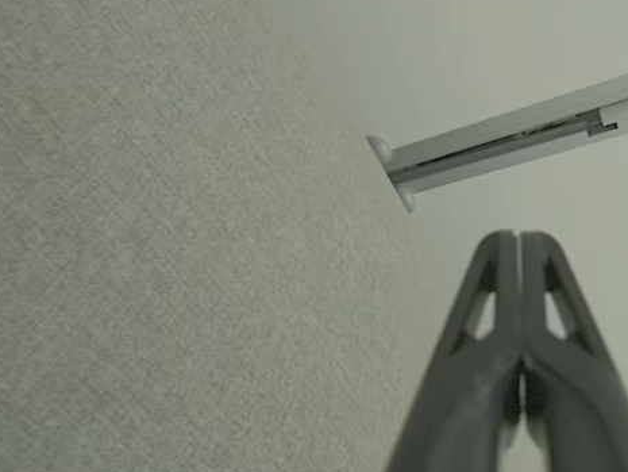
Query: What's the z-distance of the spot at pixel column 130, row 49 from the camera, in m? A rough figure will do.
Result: approximately 0.26 m
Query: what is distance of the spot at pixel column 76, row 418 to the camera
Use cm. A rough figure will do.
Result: approximately 20 cm
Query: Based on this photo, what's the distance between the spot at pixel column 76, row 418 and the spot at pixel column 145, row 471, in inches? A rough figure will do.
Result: approximately 1 in
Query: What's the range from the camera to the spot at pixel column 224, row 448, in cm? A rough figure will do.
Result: approximately 24 cm
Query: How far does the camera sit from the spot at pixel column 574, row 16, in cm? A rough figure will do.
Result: approximately 64 cm
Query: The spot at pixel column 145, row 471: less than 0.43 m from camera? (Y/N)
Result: Y
